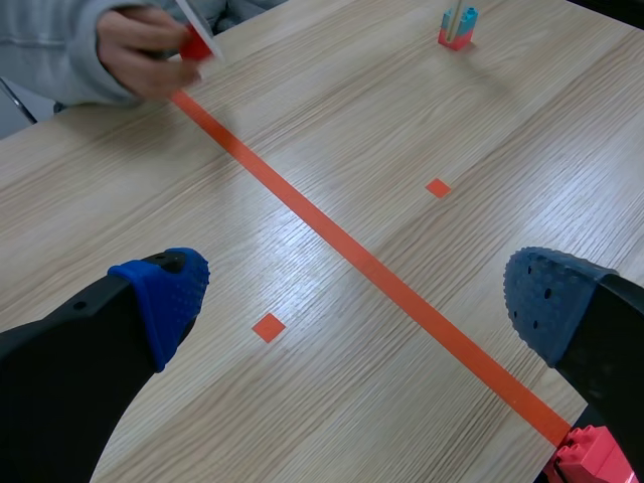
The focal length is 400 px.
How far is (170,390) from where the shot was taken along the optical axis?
301 millimetres

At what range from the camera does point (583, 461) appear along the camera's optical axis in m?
0.247

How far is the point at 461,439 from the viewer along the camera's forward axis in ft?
0.906

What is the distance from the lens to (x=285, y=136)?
44.5cm

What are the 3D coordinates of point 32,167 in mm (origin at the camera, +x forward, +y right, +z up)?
(432, -323, 91)

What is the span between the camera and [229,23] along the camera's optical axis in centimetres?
68.8

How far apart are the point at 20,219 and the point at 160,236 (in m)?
0.151

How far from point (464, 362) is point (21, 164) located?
19.62 inches

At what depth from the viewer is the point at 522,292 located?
0.103m

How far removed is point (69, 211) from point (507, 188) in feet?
1.452

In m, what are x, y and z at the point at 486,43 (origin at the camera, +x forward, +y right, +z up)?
(0.529, 0.217, 0.278)

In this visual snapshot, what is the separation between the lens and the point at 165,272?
0.311 ft

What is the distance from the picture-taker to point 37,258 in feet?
1.212

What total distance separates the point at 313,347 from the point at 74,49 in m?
0.368

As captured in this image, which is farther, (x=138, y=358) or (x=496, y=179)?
(x=496, y=179)

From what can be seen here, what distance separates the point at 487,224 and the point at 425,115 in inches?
6.37

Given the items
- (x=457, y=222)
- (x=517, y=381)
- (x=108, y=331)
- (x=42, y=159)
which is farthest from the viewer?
(x=42, y=159)

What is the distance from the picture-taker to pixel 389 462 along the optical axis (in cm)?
27.0

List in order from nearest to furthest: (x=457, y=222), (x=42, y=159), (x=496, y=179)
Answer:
(x=457, y=222) → (x=496, y=179) → (x=42, y=159)

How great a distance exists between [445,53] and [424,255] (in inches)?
12.53

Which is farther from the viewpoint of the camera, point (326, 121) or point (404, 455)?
point (326, 121)

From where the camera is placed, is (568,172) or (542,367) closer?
(542,367)

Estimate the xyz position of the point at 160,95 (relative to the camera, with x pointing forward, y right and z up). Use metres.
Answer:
(0.392, -0.165, 0.155)
